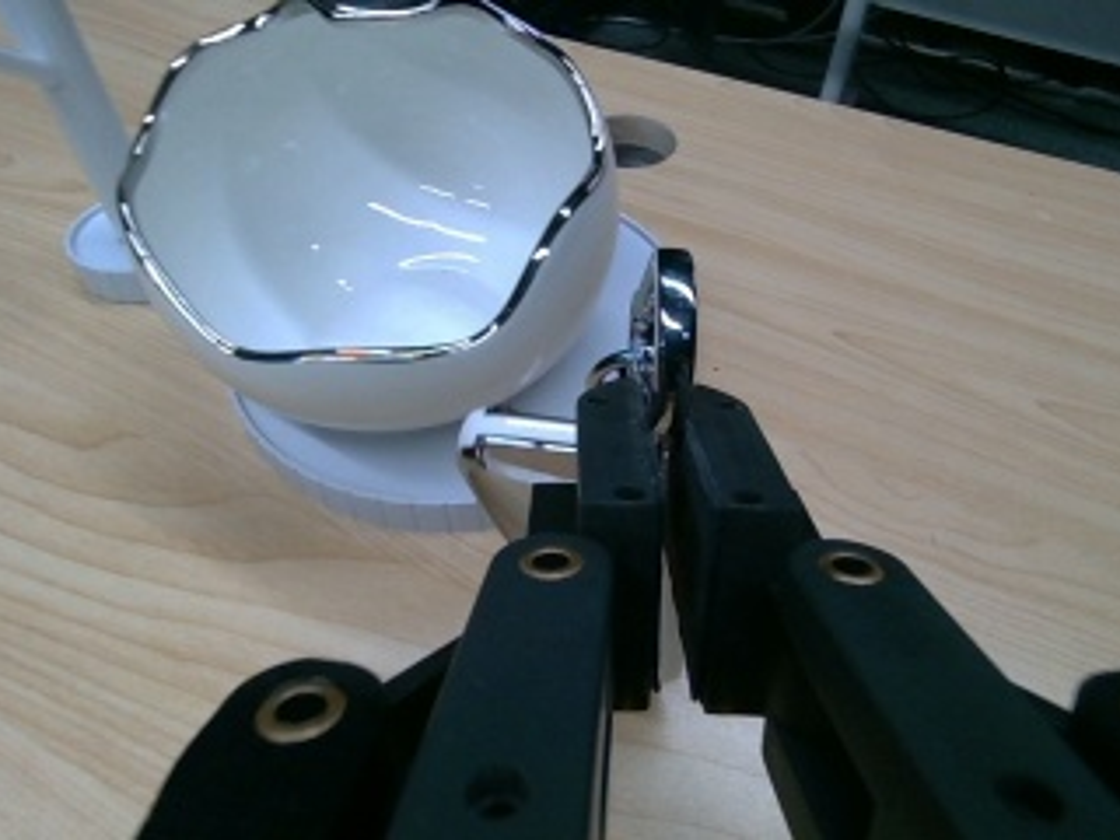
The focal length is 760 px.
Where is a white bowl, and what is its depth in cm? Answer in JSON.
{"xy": [369, 218], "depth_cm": 26.6}
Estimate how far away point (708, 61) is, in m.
1.718
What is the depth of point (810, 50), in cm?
175.3
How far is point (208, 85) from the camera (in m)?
0.218
